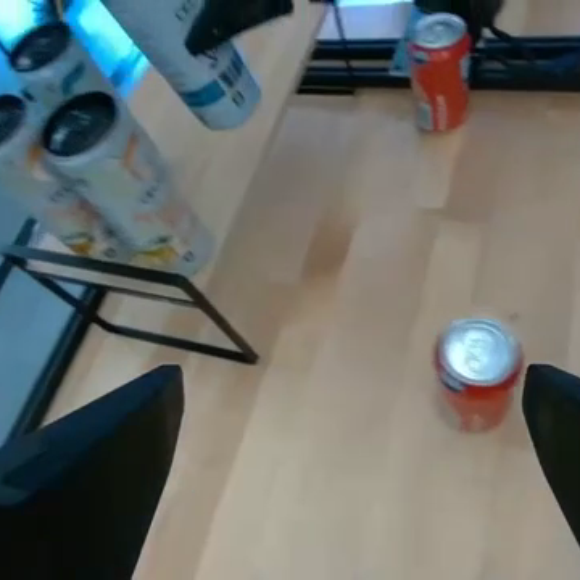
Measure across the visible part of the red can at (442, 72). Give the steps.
Real size ~ 6.0 cm
Edges: (411, 72), (466, 72)
Size in pixels = 466 - 411 = 55 px
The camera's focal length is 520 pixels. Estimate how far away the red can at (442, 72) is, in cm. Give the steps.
Depth = focal length * real size / size in pixels = 520 * 6.0 / 55 = 56.7 cm
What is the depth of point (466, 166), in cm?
60.5
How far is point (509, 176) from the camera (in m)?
0.584
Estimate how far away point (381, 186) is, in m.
0.623
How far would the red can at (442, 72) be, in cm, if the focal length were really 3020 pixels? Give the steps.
Depth = focal length * real size / size in pixels = 3020 * 6.0 / 55 = 329.5 cm
